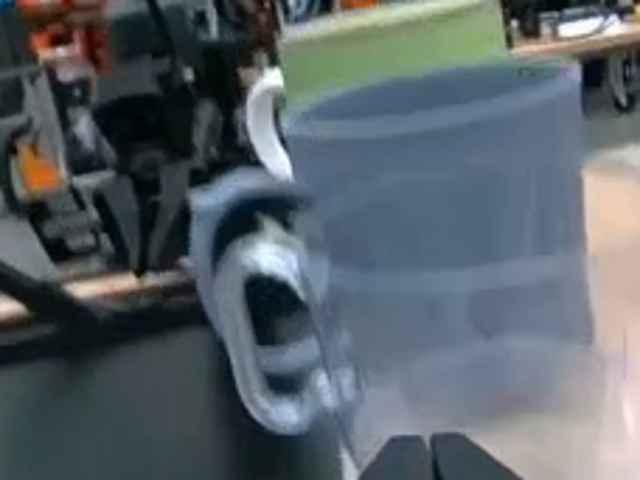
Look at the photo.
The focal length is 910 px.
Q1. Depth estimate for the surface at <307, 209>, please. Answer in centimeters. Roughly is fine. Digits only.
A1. 24

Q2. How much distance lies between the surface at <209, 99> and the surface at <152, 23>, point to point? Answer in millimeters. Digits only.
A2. 63

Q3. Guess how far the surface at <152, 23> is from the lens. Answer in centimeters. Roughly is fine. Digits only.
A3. 60

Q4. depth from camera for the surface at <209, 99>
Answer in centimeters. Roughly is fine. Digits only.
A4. 63

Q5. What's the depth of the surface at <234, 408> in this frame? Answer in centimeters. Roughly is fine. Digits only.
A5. 60

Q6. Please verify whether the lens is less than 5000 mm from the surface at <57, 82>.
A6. yes

